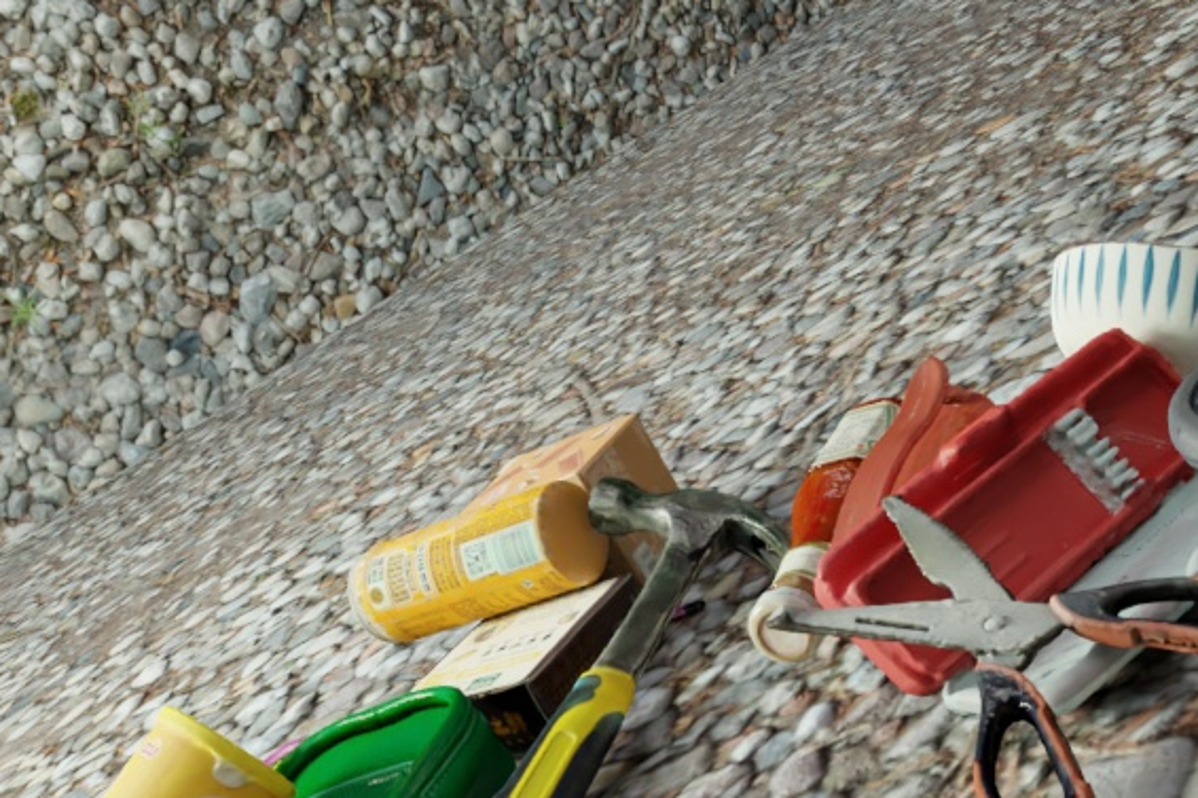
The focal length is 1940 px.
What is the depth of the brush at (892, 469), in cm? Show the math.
Edges: (968, 388), (817, 599)
Physical size across the view ≈ 11.8 cm
Apparent size = √((968 − 817)² + (599 − 388)²) = 259 px
Depth = focal length × physical size ÷ apparent size = 1940 × 11.8 ÷ 259 = 88.4 cm
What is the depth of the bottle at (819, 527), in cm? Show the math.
Edges: (859, 403), (774, 660)
Physical size across the view ≈ 13.2 cm
Apparent size = √((859 − 774)² + (660 − 403)²) = 271 px
Depth = focal length × physical size ÷ apparent size = 1940 × 13.2 ÷ 271 = 94.5 cm
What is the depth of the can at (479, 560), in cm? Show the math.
Edges: (354, 606), (592, 524)
Physical size across the view ≈ 13.6 cm
Apparent size = √((592 − 354)² + (606 − 524)²) = 252 px
Depth = focal length × physical size ÷ apparent size = 1940 × 13.6 ÷ 252 = 104.7 cm
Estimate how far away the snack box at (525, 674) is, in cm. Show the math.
Edges: (632, 576), (505, 745)
Physical size across the view ≈ 11.0 cm
Apparent size = √((632 − 505)² + (745 − 576)²) = 211 px
Depth = focal length × physical size ÷ apparent size = 1940 × 11.0 ÷ 211 = 101.1 cm
